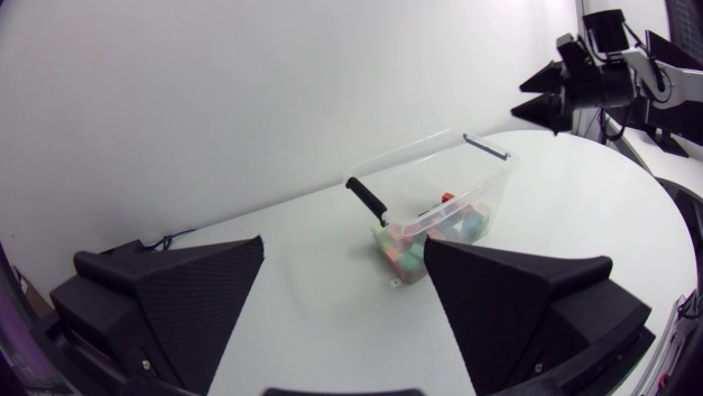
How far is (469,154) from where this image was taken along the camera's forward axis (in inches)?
19.67

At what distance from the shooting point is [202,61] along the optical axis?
17.93 inches

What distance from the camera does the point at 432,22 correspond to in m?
0.569

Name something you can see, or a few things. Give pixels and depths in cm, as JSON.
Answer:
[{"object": "container", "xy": [465, 164], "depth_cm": 51.5}]

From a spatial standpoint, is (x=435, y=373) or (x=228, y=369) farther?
(x=228, y=369)

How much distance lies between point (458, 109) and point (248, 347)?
33.85 inches

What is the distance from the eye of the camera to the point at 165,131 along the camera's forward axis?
1.671 feet

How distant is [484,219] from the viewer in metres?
0.441

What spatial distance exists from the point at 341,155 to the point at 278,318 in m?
0.464

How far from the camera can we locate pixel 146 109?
18.00 inches

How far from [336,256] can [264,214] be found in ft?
0.913

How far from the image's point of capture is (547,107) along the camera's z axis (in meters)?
0.202

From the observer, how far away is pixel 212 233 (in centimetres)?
65.1

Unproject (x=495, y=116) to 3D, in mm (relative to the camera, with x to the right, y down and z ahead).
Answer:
(548, -298, 818)

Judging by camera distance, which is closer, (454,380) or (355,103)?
(454,380)

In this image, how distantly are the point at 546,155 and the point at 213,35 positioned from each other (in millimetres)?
1021

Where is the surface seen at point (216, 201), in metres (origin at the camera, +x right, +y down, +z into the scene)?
(-0.388, 0.015, 0.663)
